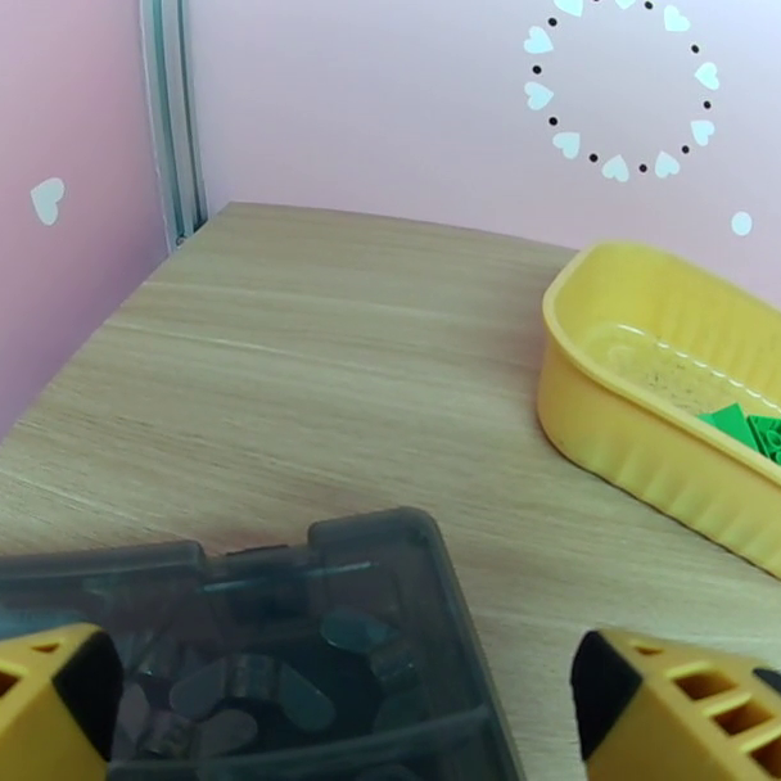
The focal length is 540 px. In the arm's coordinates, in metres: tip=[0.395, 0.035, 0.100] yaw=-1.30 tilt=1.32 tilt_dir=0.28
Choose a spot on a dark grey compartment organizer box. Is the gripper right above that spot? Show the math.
Dark grey compartment organizer box: pixel (210, 604)
Going straight down, the gripper lands at: (349, 752)
Offset right in the picture ≈ -0.038 m
Offset up in the picture ≈ 0.029 m
Picture right, in the arm's axes = (cos(yaw), sin(yaw)) = (cos(-1.30), sin(-1.30)) = (0.267, -0.964)
Picture up, in the arm's axes = (-sin(yaw), cos(yaw)) = (0.964, 0.267)
Move = offset right × picture right + offset up × picture up = -0.038 × (0.267, -0.964) + 0.029 × (0.964, 0.267) = (0.018, 0.044) m
Target = tip + move = (0.395, 0.035) + (0.018, 0.044) = (0.413, 0.079) m
Length of the move = √(0.018² + 0.044²) = 0.048 m
Lined up (within 0.02 m)? 0.048 ≥ 0.02, so no
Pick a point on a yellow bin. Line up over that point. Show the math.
Yellow bin: pixel (648, 451)
Going straight down, the gripper lands at: (349, 752)
Offset right in the picture ≈ 0.128 m
Offset up in the picture ≈ 0.101 m
Picture right, in the arm's axes = (cos(yaw), sin(yaw)) = (cos(-1.30), sin(-1.30)) = (0.267, -0.964)
Picture up, in the arm's axes = (-sin(yaw), cos(yaw)) = (0.964, 0.267)
Move = offset right × picture right + offset up × picture up = 0.128 × (0.267, -0.964) + 0.101 × (0.964, 0.267) = (0.132, -0.096) m
Target = tip + move = (0.395, 0.035) + (0.132, -0.096) = (0.527, -0.061) m
Length of the move = √(0.132² + (-0.096)²) = 0.163 m
Already lined up (within 0.02 m)? 0.163 ≥ 0.02, so no
